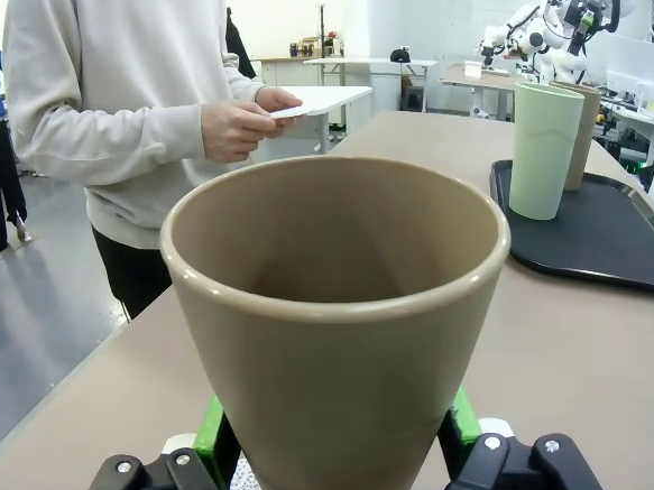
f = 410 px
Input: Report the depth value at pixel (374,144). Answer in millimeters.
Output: 754
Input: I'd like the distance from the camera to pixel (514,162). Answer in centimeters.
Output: 45.3
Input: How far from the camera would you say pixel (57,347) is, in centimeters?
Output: 150.3
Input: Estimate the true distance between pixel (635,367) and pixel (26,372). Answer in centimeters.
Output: 193.8
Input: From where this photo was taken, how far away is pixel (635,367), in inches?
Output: 9.6
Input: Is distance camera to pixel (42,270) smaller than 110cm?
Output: no
